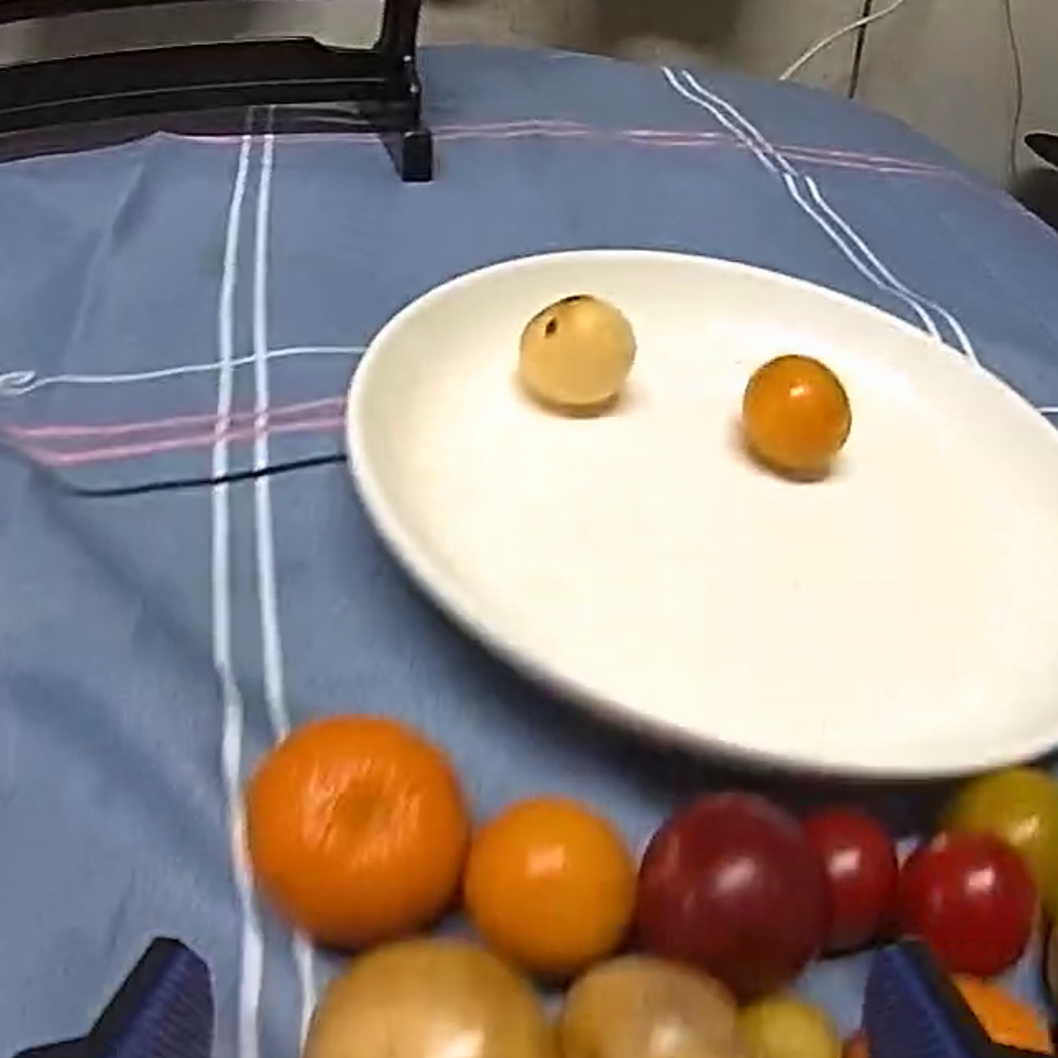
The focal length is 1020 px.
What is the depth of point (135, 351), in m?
0.346
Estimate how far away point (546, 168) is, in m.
0.518
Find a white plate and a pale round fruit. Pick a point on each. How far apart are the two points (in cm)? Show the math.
White plate: pixel (701, 656), depth ≈ 27.1 cm
Pale round fruit: pixel (577, 355), depth ≈ 32.1 cm
Difference across the image ≈ 10.5 cm
Depth difference = 32.1 - 27.1 = 5.0 cm
Straight-line distance = sqrt(difference across the image^2 + depth difference^2) = sqrt(10.5^2 + 5.0^2) = 11.6 cm
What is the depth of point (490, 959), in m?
0.177
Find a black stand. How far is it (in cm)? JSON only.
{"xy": [122, 86], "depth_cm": 47.3}
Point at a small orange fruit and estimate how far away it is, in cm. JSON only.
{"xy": [795, 417], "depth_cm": 31.7}
